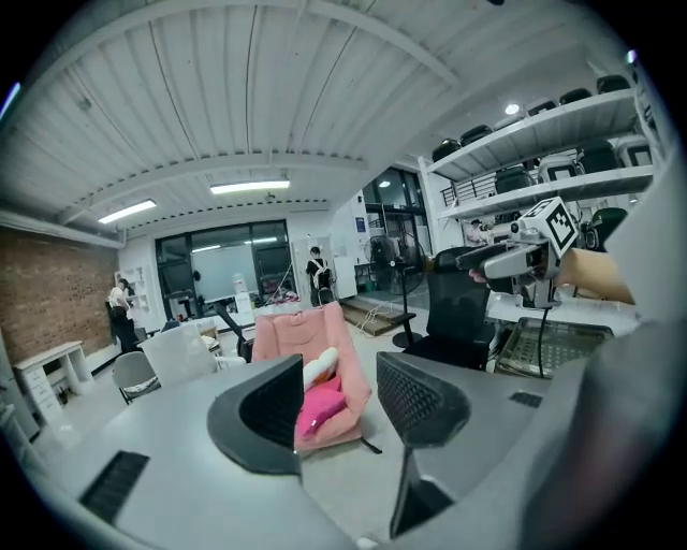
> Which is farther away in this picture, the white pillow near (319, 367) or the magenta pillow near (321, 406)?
The white pillow
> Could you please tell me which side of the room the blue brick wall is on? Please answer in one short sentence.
The brick wall is on the left side, but it is brown rather than blue.
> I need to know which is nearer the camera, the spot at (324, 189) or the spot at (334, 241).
The spot at (324, 189)
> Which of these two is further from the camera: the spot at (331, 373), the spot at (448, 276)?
The spot at (448, 276)
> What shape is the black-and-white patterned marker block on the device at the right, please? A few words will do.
Like a cube
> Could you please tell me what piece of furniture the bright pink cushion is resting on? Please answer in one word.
Chair
